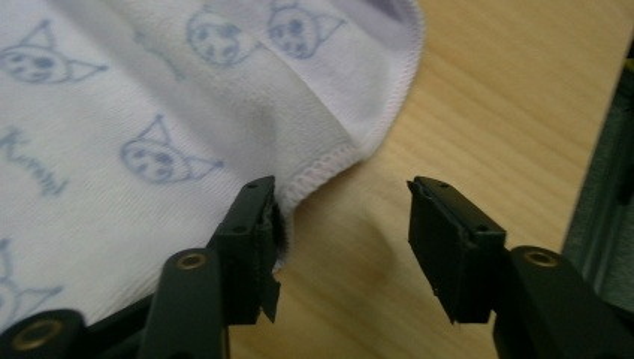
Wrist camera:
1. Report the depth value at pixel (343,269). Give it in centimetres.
Maybe 12.6 centimetres.
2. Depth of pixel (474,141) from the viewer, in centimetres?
It's about 16.0 centimetres away.
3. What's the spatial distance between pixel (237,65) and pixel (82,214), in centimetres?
Around 7.0 centimetres, point to point.
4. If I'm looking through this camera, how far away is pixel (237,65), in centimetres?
11.7 centimetres from the camera.
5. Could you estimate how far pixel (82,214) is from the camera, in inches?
Somewhere near 4.0 inches.
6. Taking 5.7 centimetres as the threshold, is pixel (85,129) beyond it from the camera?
yep
